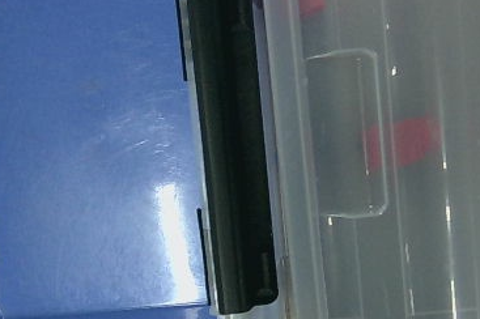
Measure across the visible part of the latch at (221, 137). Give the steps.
Real span ≈ 3.4 cm
Edge pixels: (198, 140), (264, 134)
Span in pixels = √((264 − 198)² + (140 − 134)²) = 66 px
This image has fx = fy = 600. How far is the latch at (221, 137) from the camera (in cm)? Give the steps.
Depth = focal length × real span ÷ span in pixels = 600 × 3.4 ÷ 66 = 30.9 cm
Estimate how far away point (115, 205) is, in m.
0.491
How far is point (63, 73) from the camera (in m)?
0.480
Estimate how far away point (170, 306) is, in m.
0.501
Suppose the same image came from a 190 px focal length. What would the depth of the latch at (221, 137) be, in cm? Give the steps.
Depth = focal length × real span ÷ span in pixels = 190 × 3.4 ÷ 66 = 9.8 cm
